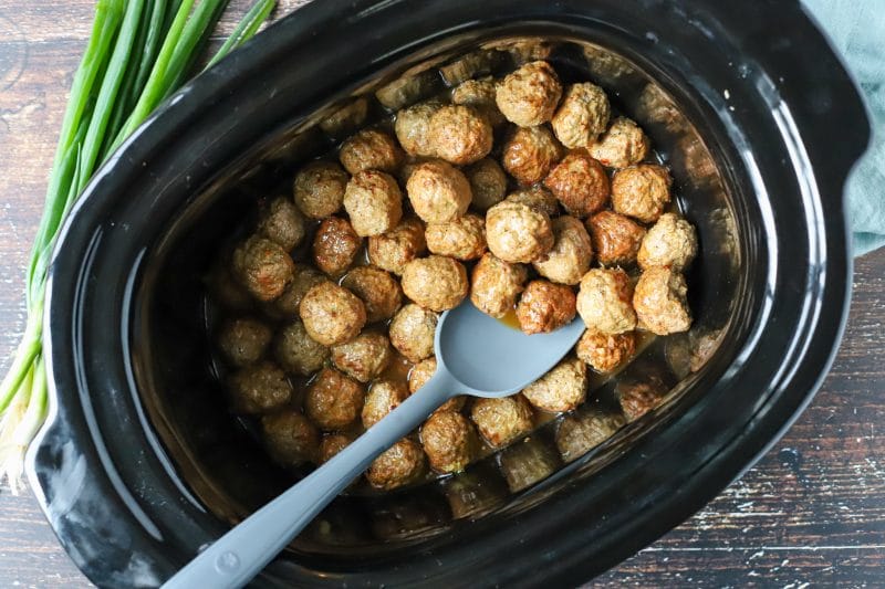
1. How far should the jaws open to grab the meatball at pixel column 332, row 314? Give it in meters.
Looks like 0.031 meters.
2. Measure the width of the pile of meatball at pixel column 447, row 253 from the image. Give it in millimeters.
Best guess: 162 millimeters.
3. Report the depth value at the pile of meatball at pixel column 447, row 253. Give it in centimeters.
Looks like 58.5 centimeters.
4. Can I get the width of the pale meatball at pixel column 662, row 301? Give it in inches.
Around 1.0 inches, I'd say.
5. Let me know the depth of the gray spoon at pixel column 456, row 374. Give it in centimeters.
Maybe 57.8 centimeters.
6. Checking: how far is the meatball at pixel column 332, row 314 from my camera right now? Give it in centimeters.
56.9 centimeters or so.
